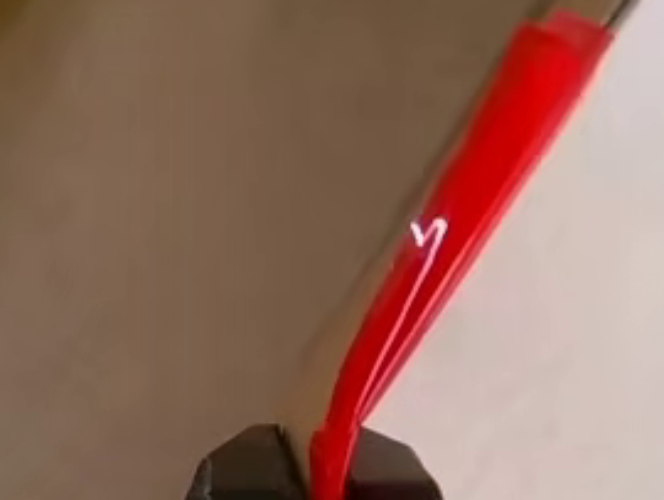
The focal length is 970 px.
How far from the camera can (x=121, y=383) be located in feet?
0.469

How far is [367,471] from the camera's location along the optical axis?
7.5 cm

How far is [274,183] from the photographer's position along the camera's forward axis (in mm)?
149

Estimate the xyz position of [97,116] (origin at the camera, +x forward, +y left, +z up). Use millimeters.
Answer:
(158, 38, 21)

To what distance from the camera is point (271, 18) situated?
0.525 ft

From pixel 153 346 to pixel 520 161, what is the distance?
0.087 meters

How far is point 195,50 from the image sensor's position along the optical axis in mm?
160

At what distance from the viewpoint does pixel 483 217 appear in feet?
0.226

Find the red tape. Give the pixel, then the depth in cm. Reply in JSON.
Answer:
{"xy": [453, 274], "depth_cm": 7.1}

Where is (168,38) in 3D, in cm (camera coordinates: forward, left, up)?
(16.2, 2.7, 3.4)

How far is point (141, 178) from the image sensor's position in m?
0.153

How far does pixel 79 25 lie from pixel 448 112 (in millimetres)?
64

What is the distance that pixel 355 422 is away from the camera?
2.93 inches
